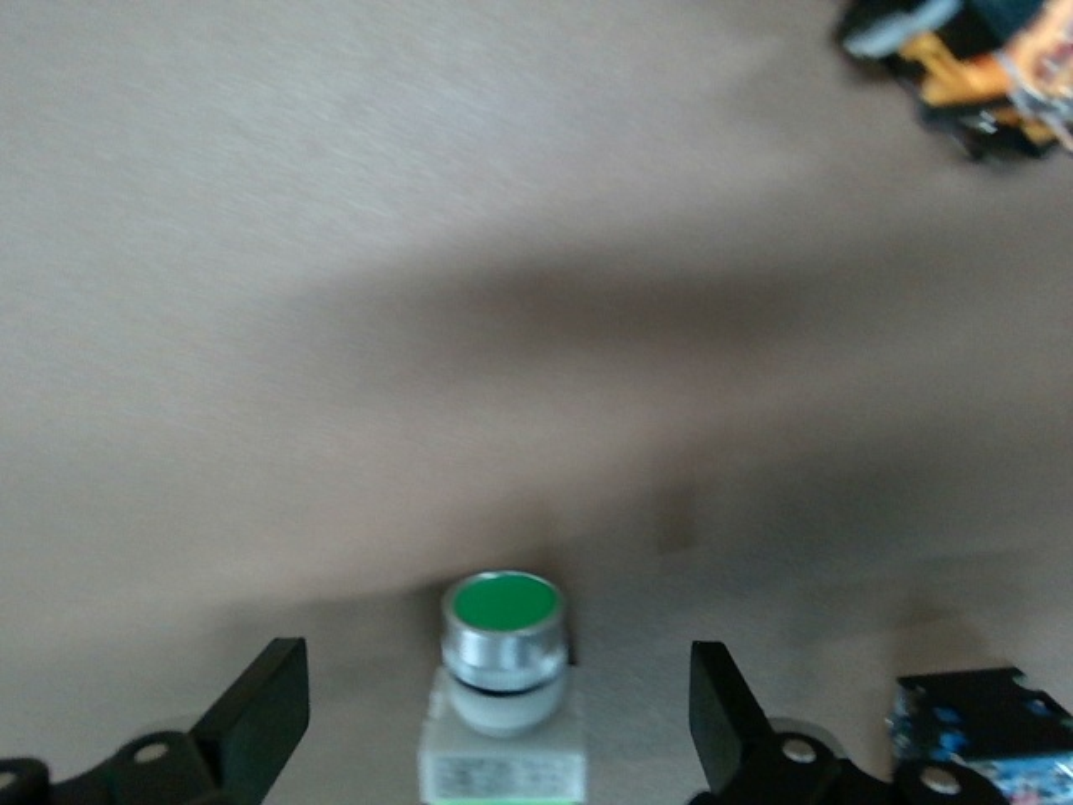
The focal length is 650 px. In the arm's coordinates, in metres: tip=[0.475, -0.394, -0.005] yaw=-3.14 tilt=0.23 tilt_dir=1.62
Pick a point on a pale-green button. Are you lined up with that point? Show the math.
Pale-green button: pixel (500, 678)
Going straight down, the gripper lands at: (500, 655)
Offset right in the picture ≈ 0.001 m
Offset up in the picture ≈ 0.009 m (measured parallel to the ground, though from here the point appears below the landing spot)
Picture right, in the arm's axes = (cos(yaw), sin(yaw)) = (cos(-3.14), sin(-3.14)) = (-1.000, -0.002)
Picture up, in the arm's axes = (-sin(yaw), cos(yaw)) = (0.002, -1.000)
Move = offset right * picture right + offset up * picture up = 0.001 * (-1.000, -0.002) + 0.009 * (0.002, -1.000) = (-0.001, -0.009) m
New position = tip + move = (0.475, -0.394) + (-0.001, -0.009) = (0.474, -0.403) m
Distance to move = sqrt((-0.001)^2 + (-0.009)^2) = 0.009 m
Lined up (within 0.02 m)? 0.009 < 0.02, so yes
